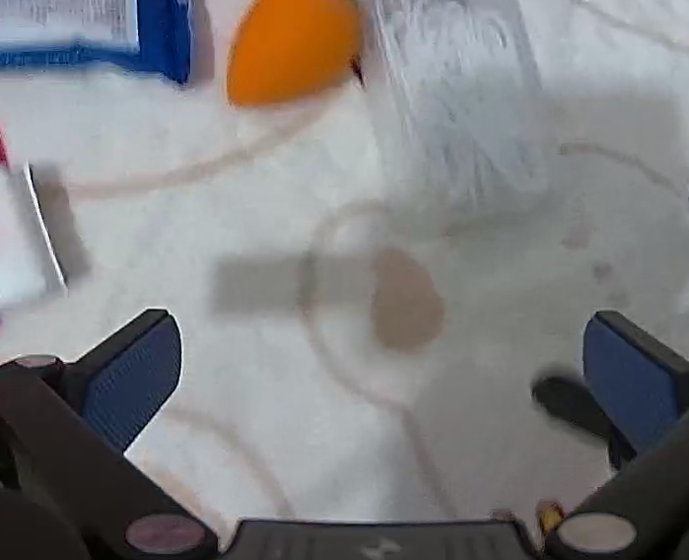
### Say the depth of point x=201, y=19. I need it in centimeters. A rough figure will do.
Around 25 cm

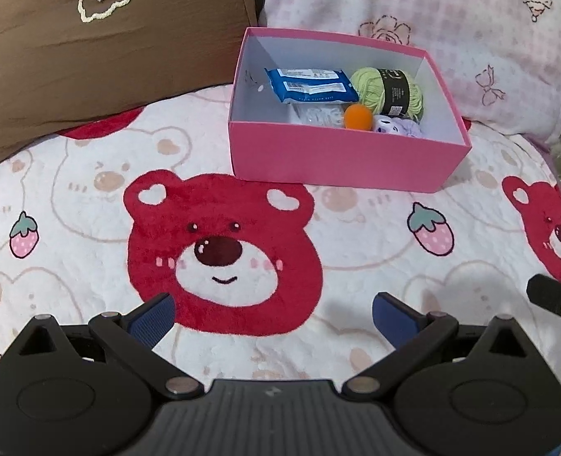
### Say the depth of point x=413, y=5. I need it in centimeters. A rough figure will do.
Around 36 cm

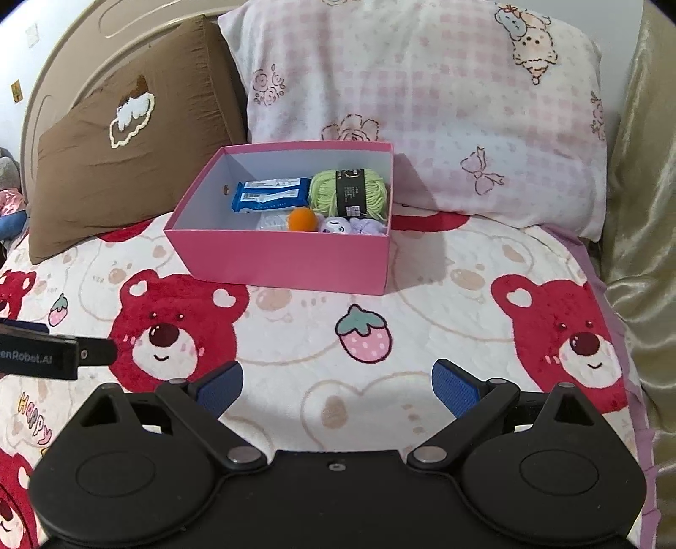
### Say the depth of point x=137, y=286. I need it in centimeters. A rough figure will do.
Around 45 cm

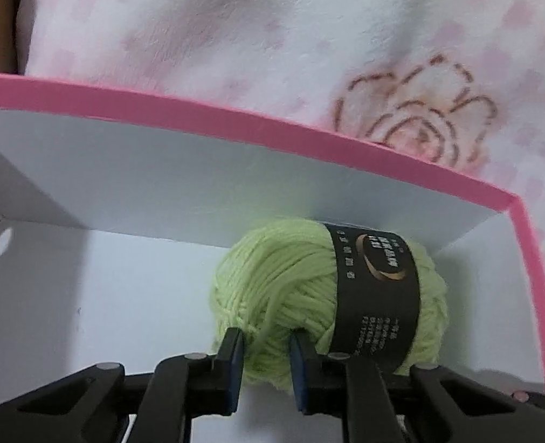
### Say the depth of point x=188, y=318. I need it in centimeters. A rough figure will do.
Around 20 cm

